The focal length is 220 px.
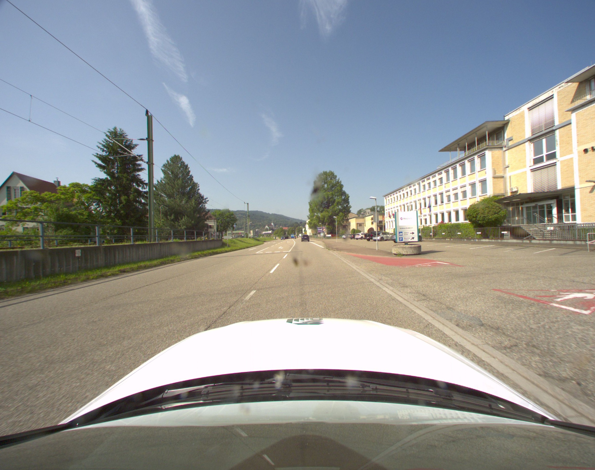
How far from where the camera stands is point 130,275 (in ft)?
31.0

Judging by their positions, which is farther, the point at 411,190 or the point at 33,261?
the point at 411,190

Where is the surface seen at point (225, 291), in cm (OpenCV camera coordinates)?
(-216, 161, 628)

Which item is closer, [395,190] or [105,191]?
[105,191]

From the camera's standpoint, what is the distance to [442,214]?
126 feet

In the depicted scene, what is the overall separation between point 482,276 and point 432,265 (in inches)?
101

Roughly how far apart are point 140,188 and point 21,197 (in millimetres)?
14421

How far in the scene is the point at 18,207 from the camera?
1098 inches

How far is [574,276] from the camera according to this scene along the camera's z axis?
651 centimetres

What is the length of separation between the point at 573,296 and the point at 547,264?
534 centimetres

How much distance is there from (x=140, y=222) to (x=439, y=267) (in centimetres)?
4056

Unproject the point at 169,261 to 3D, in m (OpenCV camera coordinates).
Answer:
(-8.08, 1.67, 13.63)

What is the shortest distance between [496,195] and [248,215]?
175 ft

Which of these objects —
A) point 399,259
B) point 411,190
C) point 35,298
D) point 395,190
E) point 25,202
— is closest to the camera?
point 35,298

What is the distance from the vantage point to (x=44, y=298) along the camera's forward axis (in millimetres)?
5929

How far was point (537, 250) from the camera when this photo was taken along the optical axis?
13901 millimetres

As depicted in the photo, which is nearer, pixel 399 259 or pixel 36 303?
pixel 36 303

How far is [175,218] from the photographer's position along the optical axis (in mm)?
58591

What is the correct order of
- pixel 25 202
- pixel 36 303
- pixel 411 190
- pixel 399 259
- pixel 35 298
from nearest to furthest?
pixel 36 303
pixel 35 298
pixel 399 259
pixel 25 202
pixel 411 190

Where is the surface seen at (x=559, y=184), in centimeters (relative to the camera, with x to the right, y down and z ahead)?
(2624, -491, 2262)

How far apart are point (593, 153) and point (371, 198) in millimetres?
18812

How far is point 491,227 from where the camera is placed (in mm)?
25418

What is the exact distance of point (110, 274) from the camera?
925 cm
